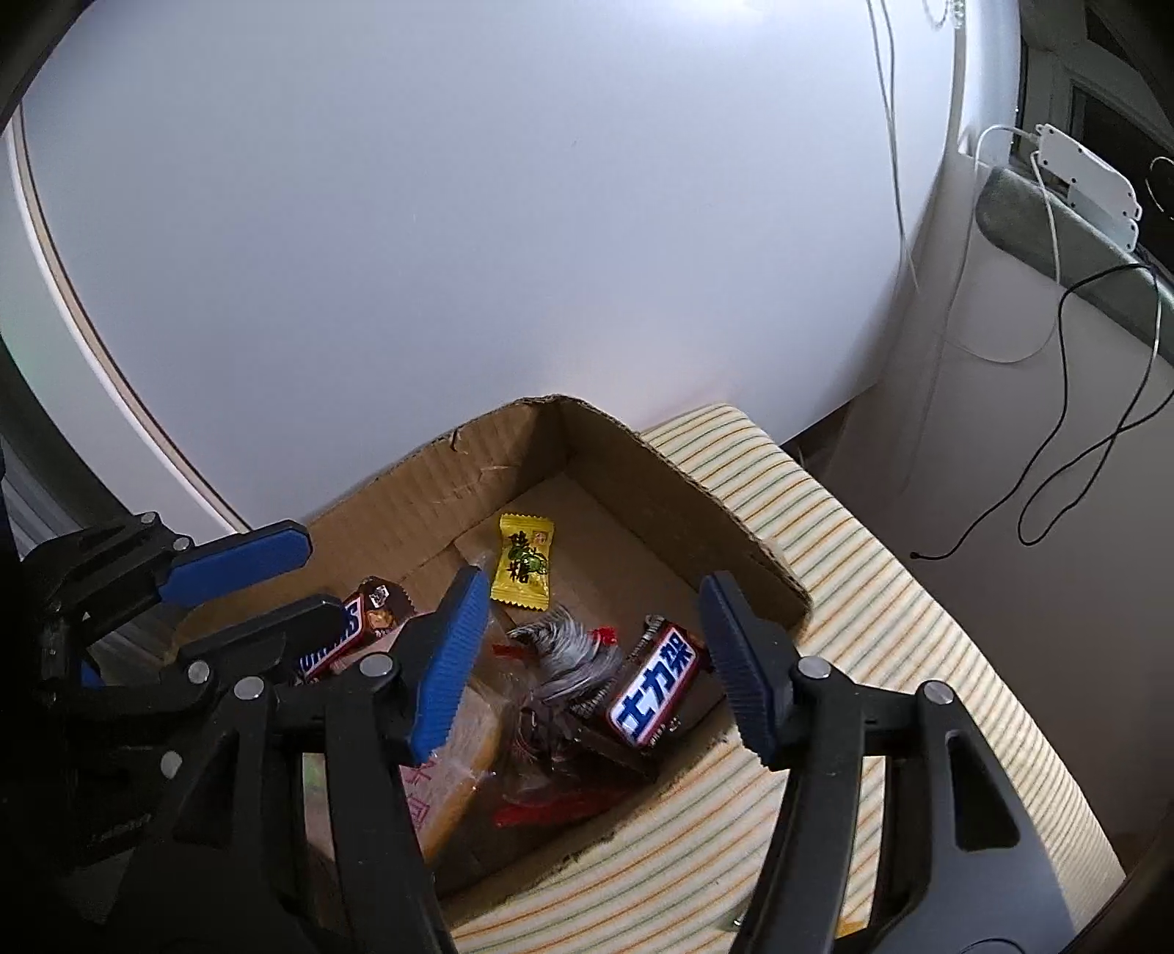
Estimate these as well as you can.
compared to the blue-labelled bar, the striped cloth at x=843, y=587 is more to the right in this shot.
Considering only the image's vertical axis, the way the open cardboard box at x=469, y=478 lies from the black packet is up.
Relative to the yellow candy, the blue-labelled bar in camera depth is closer.
